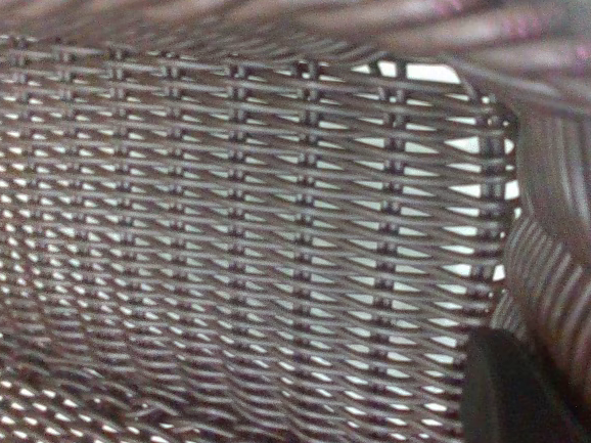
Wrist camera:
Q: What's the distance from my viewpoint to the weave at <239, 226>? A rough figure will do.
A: The weave at <239, 226> has a depth from the camera of 0.21 meters.
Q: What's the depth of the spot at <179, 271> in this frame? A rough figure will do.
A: The distance from the camera to the spot at <179, 271> comes out to 0.22 meters.
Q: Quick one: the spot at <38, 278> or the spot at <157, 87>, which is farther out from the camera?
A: Of the spot at <157, 87> and the spot at <38, 278>, the one farther from the camera is the spot at <38, 278>.
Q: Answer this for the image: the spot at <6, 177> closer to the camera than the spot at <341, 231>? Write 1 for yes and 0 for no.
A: 0
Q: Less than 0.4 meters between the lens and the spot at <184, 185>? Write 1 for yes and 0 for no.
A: 1
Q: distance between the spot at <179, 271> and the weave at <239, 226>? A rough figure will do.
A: The distance of the spot at <179, 271> from the weave at <239, 226> is about 0.03 meters.
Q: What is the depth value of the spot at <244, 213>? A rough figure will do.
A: Seen from the camera, the spot at <244, 213> lies at a depth of 0.20 meters.
